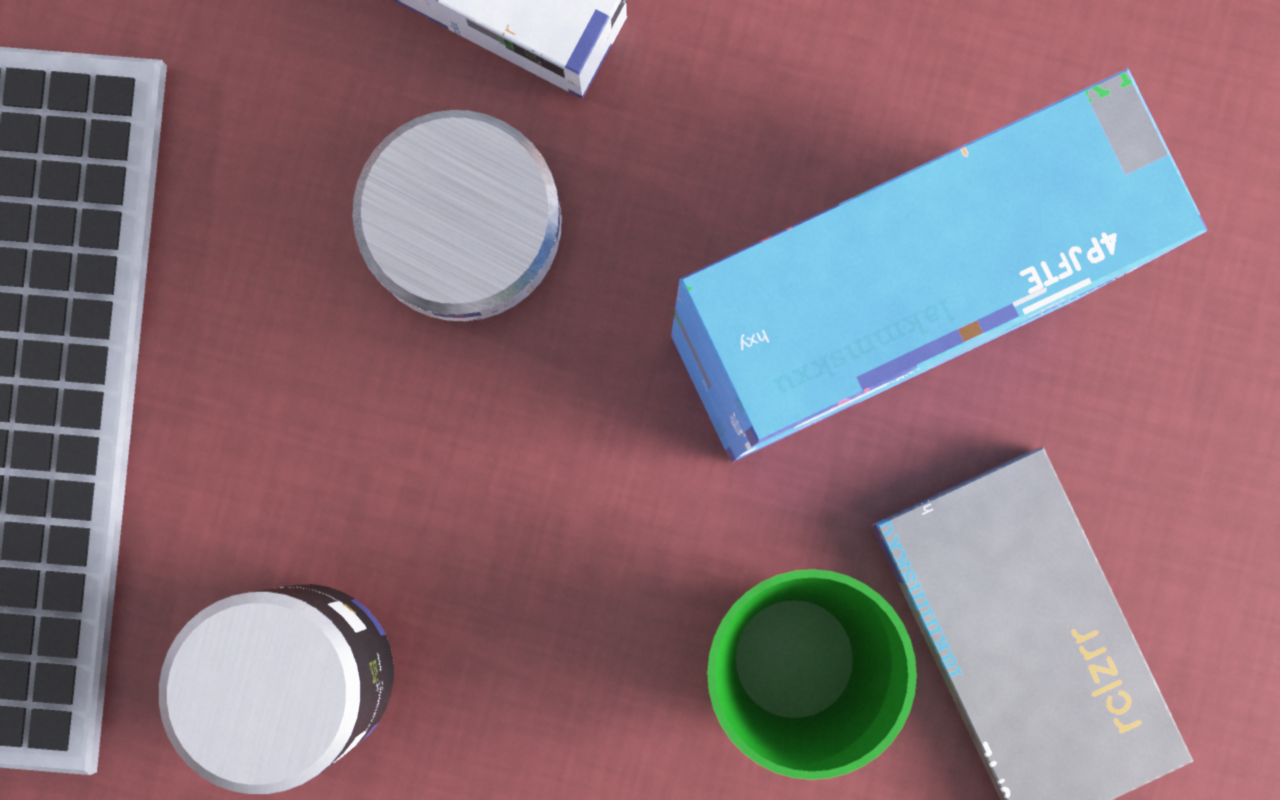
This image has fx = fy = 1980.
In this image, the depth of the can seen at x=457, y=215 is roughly 0.812 metres.
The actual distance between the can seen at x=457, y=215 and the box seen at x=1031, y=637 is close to 0.293 metres.
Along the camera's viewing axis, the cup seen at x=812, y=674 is 0.830 metres out.
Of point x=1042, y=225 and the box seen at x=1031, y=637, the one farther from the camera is the box seen at x=1031, y=637.
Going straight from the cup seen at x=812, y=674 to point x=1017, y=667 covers 0.085 metres.
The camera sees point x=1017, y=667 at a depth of 0.814 metres.
